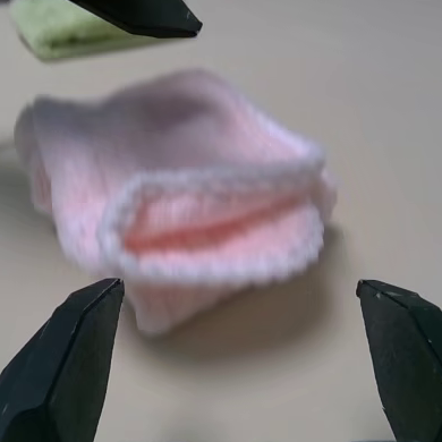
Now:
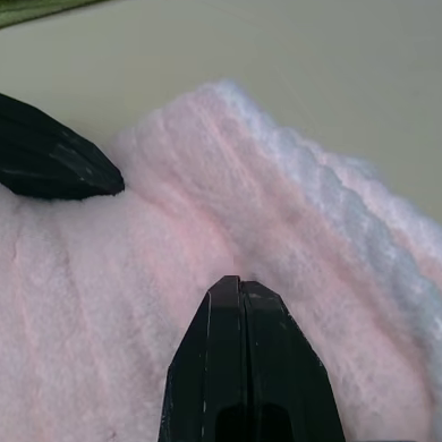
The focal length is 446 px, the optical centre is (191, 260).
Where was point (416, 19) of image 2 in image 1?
[354, 77]
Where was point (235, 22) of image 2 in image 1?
[231, 70]
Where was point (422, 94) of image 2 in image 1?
[341, 118]
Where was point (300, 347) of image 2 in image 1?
on the gripper
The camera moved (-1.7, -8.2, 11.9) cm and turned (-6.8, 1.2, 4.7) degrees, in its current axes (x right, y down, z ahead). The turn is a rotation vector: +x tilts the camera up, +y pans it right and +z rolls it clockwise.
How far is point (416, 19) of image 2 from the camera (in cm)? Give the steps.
In image 1: (354, 77)
Lens distortion: too large to triangulate
Depth ≈ 29.7 cm
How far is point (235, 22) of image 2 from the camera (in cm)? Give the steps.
In image 1: (231, 70)
Lens distortion: small
Corrected for the turn = (231, 70) rotated by (6.8, -1.2, -4.7) degrees = (205, 2)
Shift in x = 205 - 235 = -30 px
Pixels from centre = 205 - 191 = 14 px
Depth = (focal length · move right - pixels from centre · move ahead) / shift = (446 · (-1.7) - 14 · 11.9) / (-30) = (-758.2 - 166.6) / (-30) = -924.8 / (-30) = 30.8 cm
